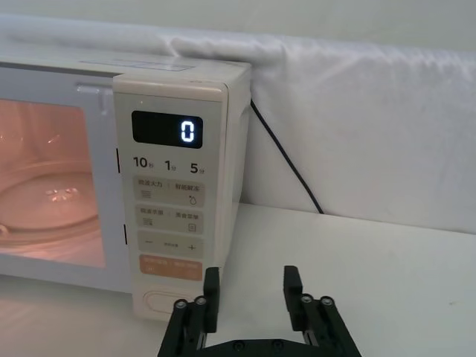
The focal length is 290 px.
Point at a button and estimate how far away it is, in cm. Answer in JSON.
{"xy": [152, 242], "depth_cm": 26.3}
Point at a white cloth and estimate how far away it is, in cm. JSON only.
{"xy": [374, 122], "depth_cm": 47.5}
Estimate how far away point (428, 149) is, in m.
0.479
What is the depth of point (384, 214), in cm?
54.7
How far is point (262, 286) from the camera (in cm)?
38.7
